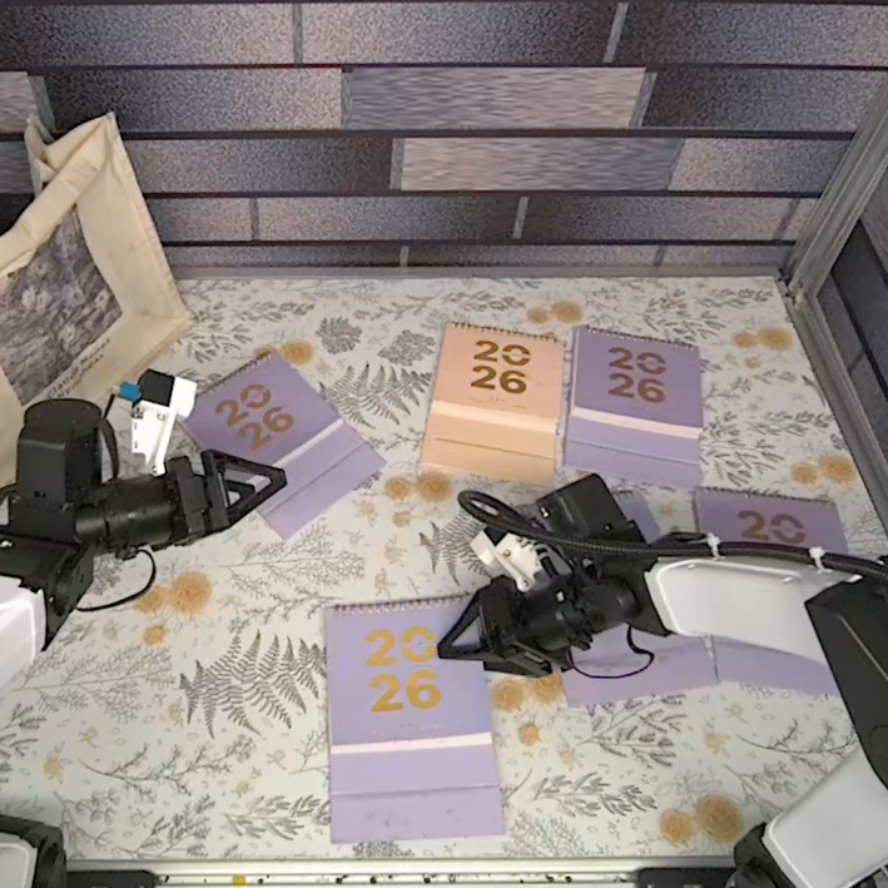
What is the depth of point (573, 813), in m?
0.814
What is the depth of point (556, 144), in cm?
113.3
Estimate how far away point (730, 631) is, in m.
0.624
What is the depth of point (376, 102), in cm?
108.2
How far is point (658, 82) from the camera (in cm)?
106.4
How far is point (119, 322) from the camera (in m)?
1.082
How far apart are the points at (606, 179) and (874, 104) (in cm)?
30.8
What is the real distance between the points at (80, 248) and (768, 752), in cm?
85.8
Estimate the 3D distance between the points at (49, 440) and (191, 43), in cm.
55.9
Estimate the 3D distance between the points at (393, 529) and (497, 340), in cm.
29.6
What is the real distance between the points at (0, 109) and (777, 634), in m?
0.961
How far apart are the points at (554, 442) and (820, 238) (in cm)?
48.9
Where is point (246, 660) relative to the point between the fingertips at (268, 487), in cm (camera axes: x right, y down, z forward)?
-2.9, 18.6, 9.8
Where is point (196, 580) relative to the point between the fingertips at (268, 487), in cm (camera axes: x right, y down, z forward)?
-8.7, 12.1, 15.6
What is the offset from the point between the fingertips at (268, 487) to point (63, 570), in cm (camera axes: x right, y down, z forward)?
-13.2, 3.2, -17.4
